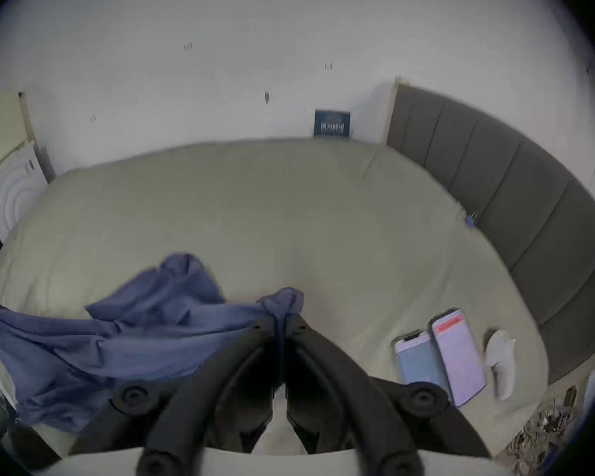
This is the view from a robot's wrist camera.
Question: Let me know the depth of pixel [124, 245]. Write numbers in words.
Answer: thirty-seven centimetres

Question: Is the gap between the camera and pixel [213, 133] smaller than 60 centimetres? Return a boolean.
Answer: false

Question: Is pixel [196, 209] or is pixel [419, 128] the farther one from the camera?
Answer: pixel [419, 128]

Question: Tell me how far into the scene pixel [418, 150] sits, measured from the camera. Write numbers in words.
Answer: sixty-three centimetres

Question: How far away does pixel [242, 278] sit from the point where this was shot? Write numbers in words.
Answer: thirty-four centimetres

